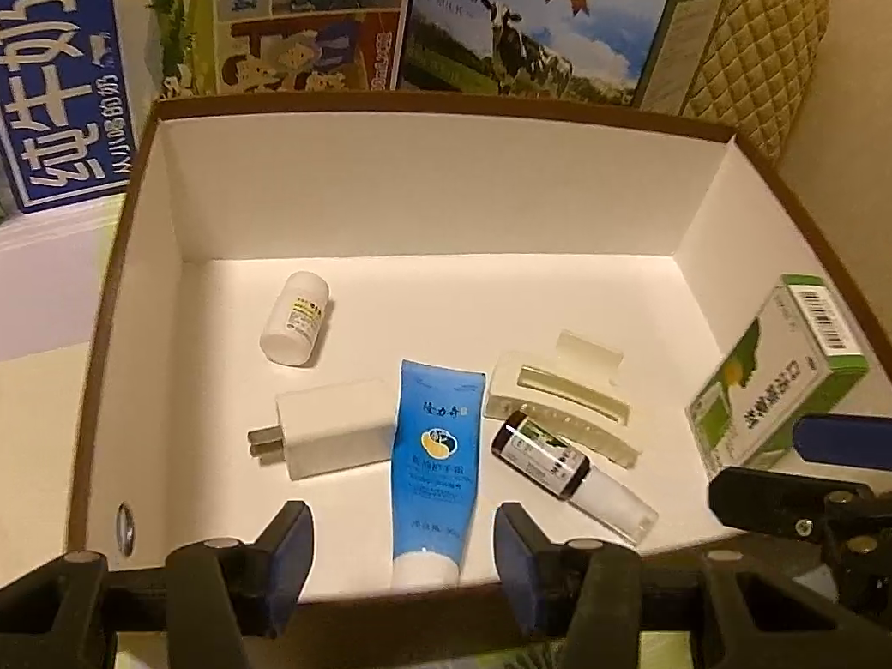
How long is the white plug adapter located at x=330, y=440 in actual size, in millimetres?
Best guess, 68 mm.
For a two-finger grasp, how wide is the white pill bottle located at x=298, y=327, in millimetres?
roughly 30 mm
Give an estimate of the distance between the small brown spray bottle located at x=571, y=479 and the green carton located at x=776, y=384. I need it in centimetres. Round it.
That's roughly 11 cm.
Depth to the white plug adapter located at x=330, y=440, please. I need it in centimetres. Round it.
Approximately 28 cm.
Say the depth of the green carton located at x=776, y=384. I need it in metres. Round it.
That's 0.27 m.
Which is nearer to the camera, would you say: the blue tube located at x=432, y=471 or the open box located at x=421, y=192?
Should be the blue tube.
